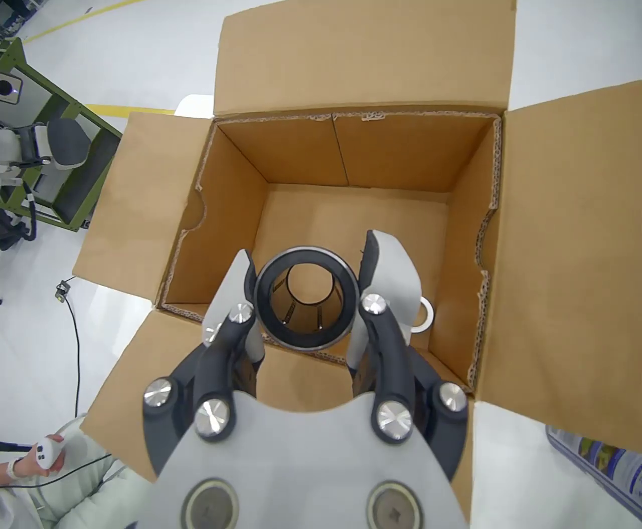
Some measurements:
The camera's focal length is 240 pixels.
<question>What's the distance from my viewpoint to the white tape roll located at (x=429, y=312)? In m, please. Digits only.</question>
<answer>0.307</answer>
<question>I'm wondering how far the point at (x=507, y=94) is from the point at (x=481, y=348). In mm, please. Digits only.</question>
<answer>207</answer>
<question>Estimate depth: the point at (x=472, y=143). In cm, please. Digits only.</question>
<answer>22.8</answer>
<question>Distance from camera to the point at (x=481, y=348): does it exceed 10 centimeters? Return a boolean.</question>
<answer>true</answer>
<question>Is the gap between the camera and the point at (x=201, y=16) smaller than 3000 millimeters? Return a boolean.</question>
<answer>true</answer>
